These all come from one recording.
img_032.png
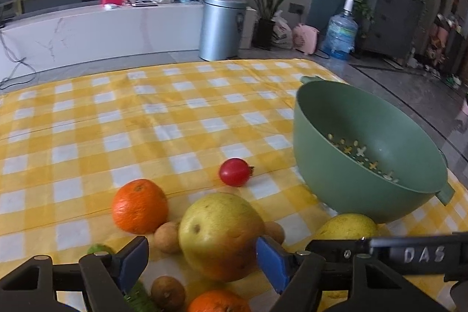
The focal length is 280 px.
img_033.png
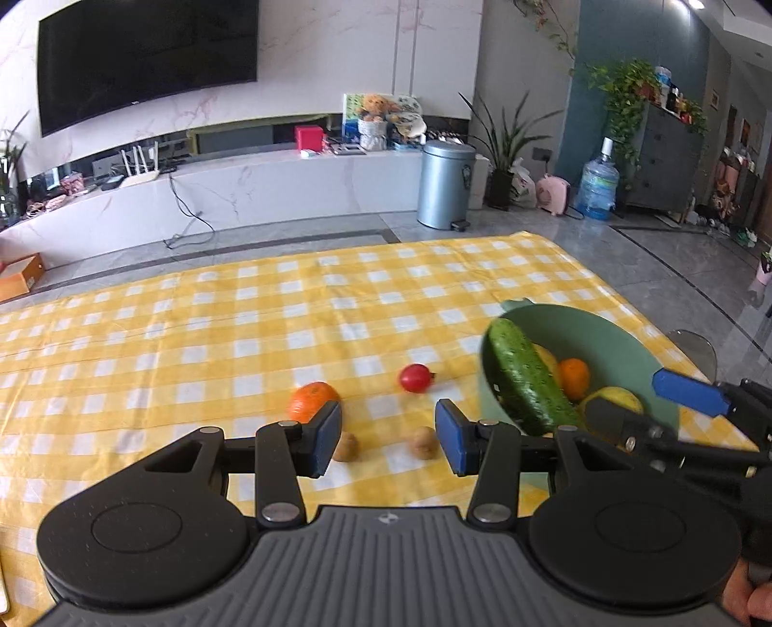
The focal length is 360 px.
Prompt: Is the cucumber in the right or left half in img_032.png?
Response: Left.

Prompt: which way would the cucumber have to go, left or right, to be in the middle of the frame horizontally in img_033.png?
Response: Left.

